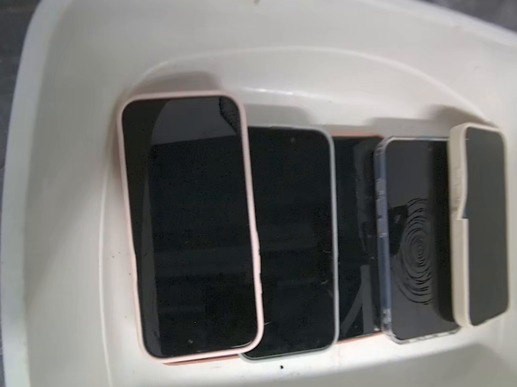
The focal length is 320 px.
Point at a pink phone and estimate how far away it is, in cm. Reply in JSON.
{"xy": [188, 226], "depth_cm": 19.1}
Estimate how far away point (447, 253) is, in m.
0.254
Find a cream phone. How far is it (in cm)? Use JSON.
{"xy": [480, 226], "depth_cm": 25.3}
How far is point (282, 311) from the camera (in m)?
0.216
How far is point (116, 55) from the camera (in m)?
0.170
